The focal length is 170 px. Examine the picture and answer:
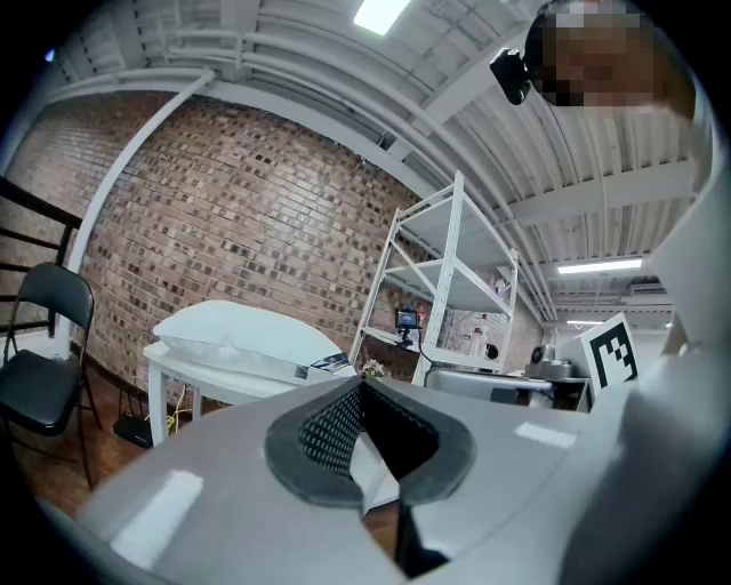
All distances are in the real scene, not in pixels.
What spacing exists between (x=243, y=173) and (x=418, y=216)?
4.152 feet

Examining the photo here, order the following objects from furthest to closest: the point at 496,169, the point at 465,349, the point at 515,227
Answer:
the point at 515,227, the point at 496,169, the point at 465,349

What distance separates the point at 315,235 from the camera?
3.654 ft

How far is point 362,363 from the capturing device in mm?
1224

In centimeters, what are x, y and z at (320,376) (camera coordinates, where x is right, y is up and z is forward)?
(-13.8, -26.3, 49.0)

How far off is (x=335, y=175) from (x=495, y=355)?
2.03m

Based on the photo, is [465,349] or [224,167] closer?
[224,167]

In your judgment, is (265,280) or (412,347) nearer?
(412,347)

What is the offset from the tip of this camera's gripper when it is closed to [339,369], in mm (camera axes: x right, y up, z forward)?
(-92, -205, 425)

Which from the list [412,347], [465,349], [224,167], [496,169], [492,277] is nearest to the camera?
[412,347]

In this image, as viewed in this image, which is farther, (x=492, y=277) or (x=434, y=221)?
(x=492, y=277)

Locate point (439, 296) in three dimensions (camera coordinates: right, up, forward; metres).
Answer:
(0.307, -0.022, 0.684)

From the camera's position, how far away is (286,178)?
102.1cm

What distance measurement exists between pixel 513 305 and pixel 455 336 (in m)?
0.65

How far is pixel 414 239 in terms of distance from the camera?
139.9 cm

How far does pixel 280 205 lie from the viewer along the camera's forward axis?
3.309 ft

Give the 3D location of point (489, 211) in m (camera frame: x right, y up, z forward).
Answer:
(1.455, 0.933, 1.661)

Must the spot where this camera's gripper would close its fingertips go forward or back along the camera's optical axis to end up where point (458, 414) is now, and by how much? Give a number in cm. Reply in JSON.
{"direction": "back", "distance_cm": 5.3}

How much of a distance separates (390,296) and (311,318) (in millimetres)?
625

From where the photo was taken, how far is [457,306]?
57.47 inches

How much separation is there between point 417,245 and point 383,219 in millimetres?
402

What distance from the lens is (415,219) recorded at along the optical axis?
3.939 ft

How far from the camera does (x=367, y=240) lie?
1284 millimetres

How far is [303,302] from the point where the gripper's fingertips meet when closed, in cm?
103.8

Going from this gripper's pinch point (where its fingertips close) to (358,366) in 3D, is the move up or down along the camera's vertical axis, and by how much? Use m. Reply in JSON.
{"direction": "down", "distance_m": 0.498}

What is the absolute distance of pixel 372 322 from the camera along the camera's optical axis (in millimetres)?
1283

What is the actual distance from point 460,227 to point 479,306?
614mm
